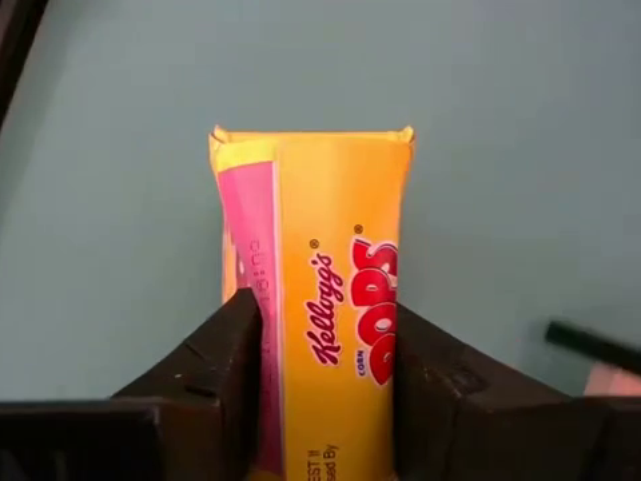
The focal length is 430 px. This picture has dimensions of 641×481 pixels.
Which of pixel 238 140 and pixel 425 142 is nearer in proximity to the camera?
pixel 238 140

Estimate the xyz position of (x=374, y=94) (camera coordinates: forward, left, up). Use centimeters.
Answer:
(20.7, -2.5, 6.9)

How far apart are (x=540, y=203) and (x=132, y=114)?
0.200 metres

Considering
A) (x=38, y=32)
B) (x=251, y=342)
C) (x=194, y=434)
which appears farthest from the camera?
(x=38, y=32)

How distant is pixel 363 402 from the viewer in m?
0.080

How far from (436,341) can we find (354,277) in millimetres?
18

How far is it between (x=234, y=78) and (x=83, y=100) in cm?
7.2

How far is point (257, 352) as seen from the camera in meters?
0.086

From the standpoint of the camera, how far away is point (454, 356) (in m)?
0.072

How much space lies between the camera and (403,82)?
8.18 inches

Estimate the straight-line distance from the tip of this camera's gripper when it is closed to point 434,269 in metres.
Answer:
0.121

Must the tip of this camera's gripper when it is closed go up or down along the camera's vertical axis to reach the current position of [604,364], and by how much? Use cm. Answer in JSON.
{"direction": "down", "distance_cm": 3.9}

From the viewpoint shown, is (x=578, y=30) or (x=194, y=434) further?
(x=578, y=30)

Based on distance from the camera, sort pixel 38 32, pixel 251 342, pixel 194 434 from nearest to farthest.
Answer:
pixel 194 434
pixel 251 342
pixel 38 32

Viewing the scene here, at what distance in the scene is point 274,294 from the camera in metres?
0.082

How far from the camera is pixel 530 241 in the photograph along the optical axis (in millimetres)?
220

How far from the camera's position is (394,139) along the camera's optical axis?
0.084 m

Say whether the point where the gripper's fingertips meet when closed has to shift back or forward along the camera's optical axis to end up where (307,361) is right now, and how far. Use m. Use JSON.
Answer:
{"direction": "back", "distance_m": 0.029}

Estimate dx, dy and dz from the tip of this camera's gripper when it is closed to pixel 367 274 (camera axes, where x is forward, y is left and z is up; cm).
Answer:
(-2.8, -0.8, 1.3)

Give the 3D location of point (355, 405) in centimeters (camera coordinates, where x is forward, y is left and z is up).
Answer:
(8.0, -0.6, -3.0)

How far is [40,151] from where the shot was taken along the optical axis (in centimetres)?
19.5

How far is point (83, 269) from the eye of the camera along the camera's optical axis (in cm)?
20.2

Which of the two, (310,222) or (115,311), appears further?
(115,311)

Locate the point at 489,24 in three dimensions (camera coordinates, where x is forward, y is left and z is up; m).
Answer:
(0.209, -0.078, 0.100)

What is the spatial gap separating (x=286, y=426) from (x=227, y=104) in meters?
0.161

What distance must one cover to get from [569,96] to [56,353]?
0.912 ft

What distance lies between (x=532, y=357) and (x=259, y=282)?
0.190 metres
